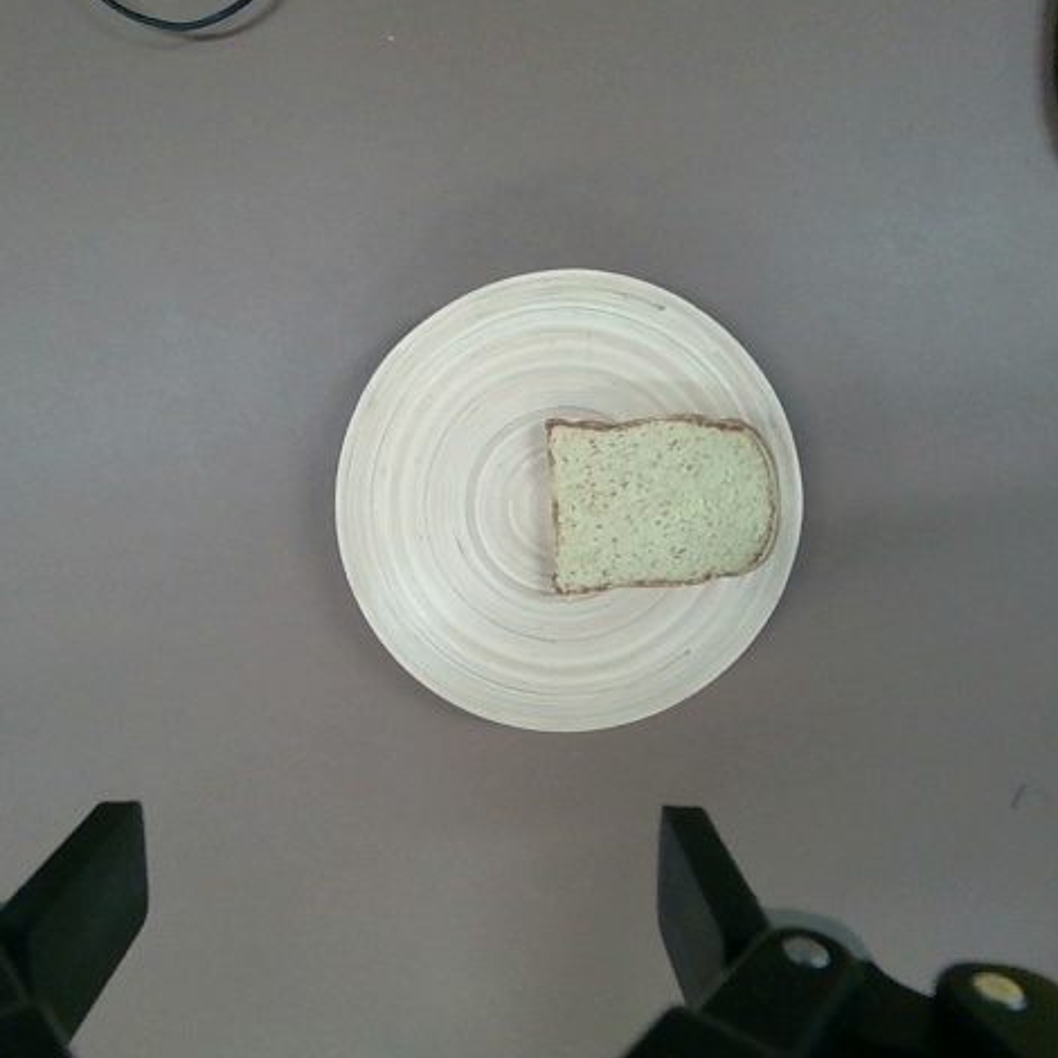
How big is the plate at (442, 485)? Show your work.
Actual size ≈ 29.9 cm
Endpoints: (361, 604), (776, 397)
Apparent size = √((776 − 361)² + (604 − 397)²) = 464 px
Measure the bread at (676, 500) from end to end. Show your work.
Actual size ≈ 14.1 cm
Endpoints: (553, 507), (775, 496)
Apparent size = √((775 − 553)² + (507 − 496)²) = 222 px
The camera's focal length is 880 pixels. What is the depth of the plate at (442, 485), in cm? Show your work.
Distance = focal length × actual size ÷ apparent size = 880 × 29.9 ÷ 464 = 56.7 cm
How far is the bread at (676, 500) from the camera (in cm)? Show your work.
Distance = focal length × actual size ÷ apparent size = 880 × 14.1 ÷ 222 = 55.9 cm
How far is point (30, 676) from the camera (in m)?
0.64
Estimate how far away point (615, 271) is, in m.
0.58
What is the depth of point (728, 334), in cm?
54.4
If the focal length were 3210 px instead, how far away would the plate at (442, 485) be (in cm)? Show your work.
Distance = focal length × actual size ÷ apparent size = 3210 × 29.9 ÷ 464 = 206.9 cm
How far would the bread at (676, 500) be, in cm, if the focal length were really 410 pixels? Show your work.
Distance = focal length × actual size ÷ apparent size = 410 × 14.1 ÷ 222 = 26.0 cm
